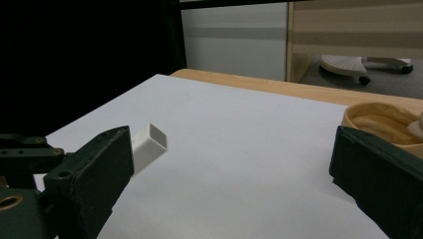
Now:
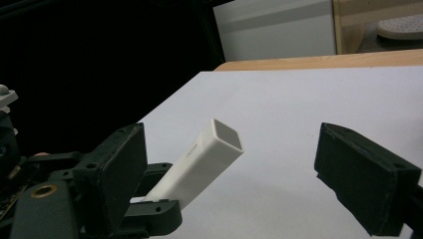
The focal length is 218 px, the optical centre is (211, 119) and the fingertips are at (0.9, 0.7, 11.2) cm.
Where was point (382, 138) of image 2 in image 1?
[297, 161]
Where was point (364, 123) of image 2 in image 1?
[286, 146]
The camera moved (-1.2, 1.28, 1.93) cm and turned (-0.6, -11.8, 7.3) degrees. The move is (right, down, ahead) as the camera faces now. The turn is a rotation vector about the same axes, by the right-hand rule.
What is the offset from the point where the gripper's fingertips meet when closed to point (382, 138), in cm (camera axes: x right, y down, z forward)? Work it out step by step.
In image 1: (297, 161)
Lens distortion: small
With the camera's turn undone = (297, 161) rotated by (0.6, 11.8, -7.3) degrees = (359, 148)
Shift in x = 359 − 382 = -23 px
Pixels from centre = 359 − 211 = 148 px
Depth = (focal length × move right − pixels from centre × move ahead) ÷ shift = (218 × (-1.2) − 148 × 1.93) ÷ (-23) = (-261.6 − 285.64) ÷ (-23) = -547.24 ÷ (-23) = 23.8 cm
Right of the camera ≈ 19.0 cm
Down from the camera ≈ 2.2 cm
Offset = (right, down, depth) − fingertips = (19.0, 2.2, 23.8) − (0.9, 0.7, 11.2) = (18.1, 1.5, 12.6) cm
Between the fingers? no
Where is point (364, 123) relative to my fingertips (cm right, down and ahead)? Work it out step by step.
In image 1: (286, 146)
Lens distortion: small
With the camera's turn undone = (286, 146) rotated by (0.6, 11.8, -7.3) degrees = (344, 133)
Shift in x = 344 − 364 = -20 px
Pixels from centre = 344 − 211 = 133 px
Depth = (focal length × move right − pixels from centre × move ahead) ÷ shift = (218 × (-1.2) − 133 × 1.93) ÷ (-20) = (-261.6 − 256.69) ÷ (-20) = -518.29 ÷ (-20) = 25.9 cm
Right of the camera ≈ 18.5 cm
Down from the camera ≈ 0.6 cm
Offset = (right, down, depth) − fingertips = (18.5, 0.6, 25.9) − (0.9, 0.7, 11.2) = (17.6, -0.1, 14.7) cm
Between the fingers? no
